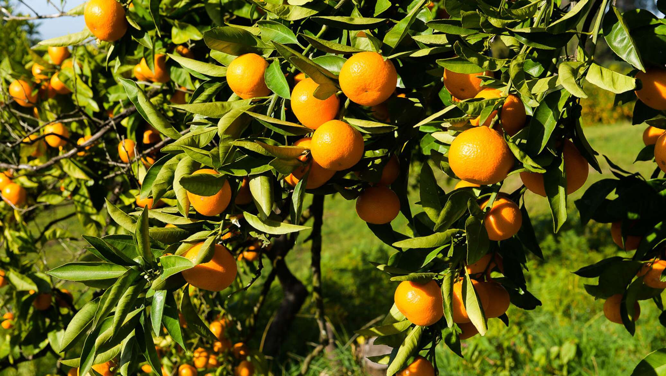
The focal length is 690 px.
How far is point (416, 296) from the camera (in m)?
0.765
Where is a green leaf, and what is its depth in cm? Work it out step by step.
Location: (272, 225)
Edge pixels: (245, 219), (309, 229)
Size in the image = sqrt((309 - 245)^2 + (229 - 219)^2) = 65 px
Actual size ≈ 6.7 cm
Depth = focal length * actual size / size in the image = 690 * 6.7 / 65 = 71.1 cm
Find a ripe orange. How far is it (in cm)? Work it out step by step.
Location: (570, 172)
Edge pixels: (526, 186), (587, 161)
Size in the image = sqrt((587 - 526)^2 + (186 - 161)^2) = 66 px
Actual size ≈ 7.0 cm
Depth = focal length * actual size / size in the image = 690 * 7.0 / 66 = 73.2 cm
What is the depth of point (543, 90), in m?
0.671
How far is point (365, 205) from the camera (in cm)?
80.2
